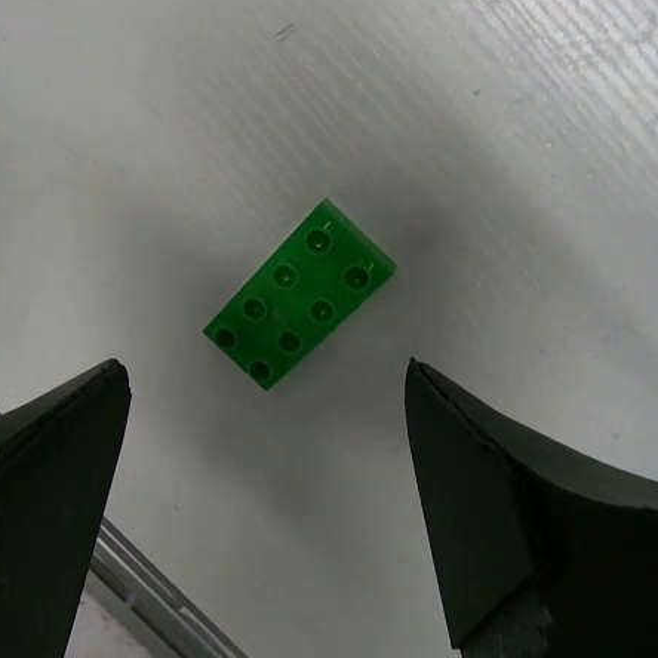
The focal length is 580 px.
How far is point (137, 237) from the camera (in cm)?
20.7
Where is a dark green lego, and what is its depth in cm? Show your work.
Pixel: (325, 271)
Edges: (236, 362), (362, 232)
Size in pixels = sqrt((362 - 236)**2 + (362 - 232)**2) = 181 px
Actual size ~ 6.2 cm
Distance from the camera = focal length * actual size / size in pixels = 580 * 6.2 / 181 = 19.9 cm
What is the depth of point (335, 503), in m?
0.227
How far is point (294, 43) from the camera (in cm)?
16.9
